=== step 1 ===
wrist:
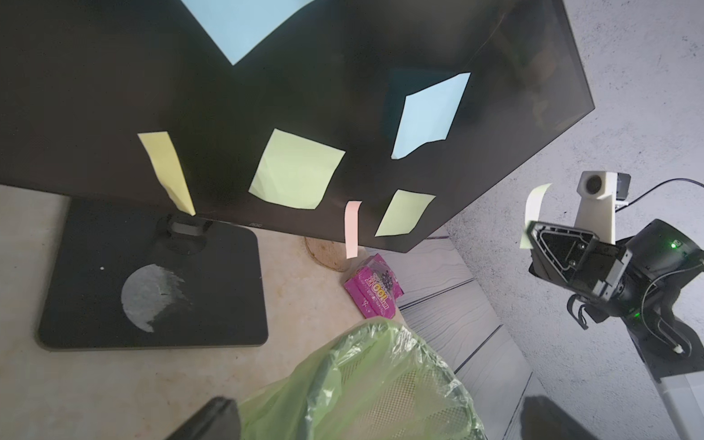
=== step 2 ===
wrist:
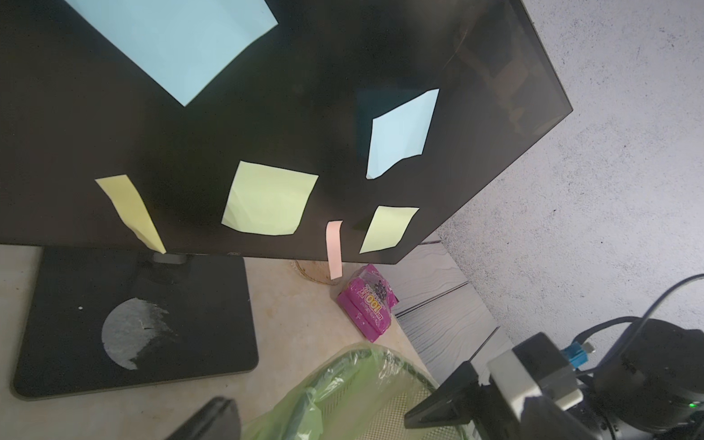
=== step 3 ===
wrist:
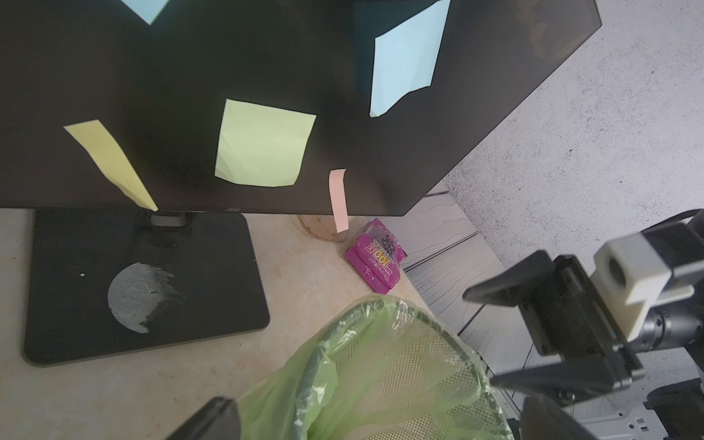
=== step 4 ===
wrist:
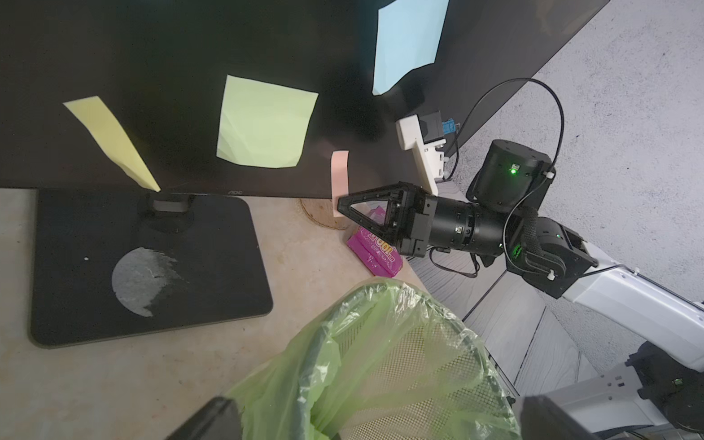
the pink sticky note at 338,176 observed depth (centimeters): 36
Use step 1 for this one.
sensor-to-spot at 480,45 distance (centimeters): 26
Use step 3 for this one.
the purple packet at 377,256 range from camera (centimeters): 66
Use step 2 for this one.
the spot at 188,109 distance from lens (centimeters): 21
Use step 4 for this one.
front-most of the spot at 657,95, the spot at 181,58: spot at 181,58
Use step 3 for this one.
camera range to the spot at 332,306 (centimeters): 58
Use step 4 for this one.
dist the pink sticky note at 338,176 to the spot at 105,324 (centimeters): 30
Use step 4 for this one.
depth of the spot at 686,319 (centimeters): 30
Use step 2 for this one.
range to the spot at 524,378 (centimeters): 18
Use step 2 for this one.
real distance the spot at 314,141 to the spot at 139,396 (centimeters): 35
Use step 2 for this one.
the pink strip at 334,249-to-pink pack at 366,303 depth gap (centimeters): 27
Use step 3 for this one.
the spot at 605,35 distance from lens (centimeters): 55
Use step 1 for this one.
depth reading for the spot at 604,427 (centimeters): 64
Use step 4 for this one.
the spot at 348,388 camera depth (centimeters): 34
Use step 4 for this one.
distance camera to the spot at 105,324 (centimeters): 34
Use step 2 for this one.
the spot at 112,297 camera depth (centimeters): 39
